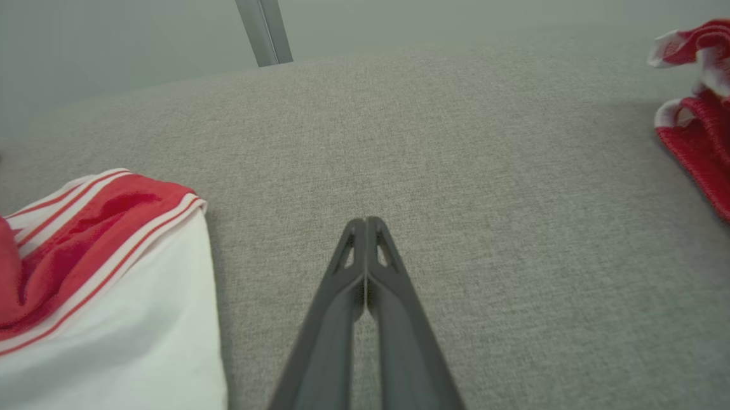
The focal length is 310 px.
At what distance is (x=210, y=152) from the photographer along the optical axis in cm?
20.5

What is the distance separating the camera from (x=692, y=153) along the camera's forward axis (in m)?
0.160

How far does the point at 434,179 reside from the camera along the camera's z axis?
16.9cm

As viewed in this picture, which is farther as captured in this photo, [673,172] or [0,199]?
[0,199]

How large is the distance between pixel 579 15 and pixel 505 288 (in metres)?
0.701

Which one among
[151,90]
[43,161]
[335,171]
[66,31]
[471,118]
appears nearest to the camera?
[335,171]

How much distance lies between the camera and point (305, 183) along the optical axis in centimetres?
17.6

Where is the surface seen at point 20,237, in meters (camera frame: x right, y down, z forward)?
(-0.184, 0.018, 0.153)

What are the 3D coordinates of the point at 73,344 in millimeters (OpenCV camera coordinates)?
(-112, 54, 112)

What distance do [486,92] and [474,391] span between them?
19.4 centimetres

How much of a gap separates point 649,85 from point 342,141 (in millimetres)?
221

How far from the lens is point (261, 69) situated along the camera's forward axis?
1.064ft

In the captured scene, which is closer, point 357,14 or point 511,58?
point 511,58

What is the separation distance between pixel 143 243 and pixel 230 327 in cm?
5.9

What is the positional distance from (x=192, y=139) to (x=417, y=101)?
0.540 feet

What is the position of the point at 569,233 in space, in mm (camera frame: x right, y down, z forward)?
(91, 13, 141)

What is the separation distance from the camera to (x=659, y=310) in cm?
11.7

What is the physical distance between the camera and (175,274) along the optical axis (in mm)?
132

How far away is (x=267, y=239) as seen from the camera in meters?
0.151

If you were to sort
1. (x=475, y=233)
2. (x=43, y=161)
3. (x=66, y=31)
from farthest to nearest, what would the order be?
1. (x=66, y=31)
2. (x=43, y=161)
3. (x=475, y=233)

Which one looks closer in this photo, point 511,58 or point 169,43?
point 511,58

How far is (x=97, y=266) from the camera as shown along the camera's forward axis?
0.444 feet

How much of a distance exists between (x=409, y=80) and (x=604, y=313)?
202mm
